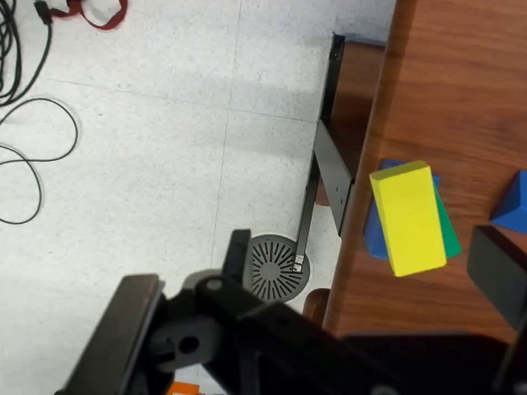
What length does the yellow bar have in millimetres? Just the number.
59
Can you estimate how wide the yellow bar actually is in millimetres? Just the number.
30
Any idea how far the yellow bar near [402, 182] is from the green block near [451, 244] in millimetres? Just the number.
54
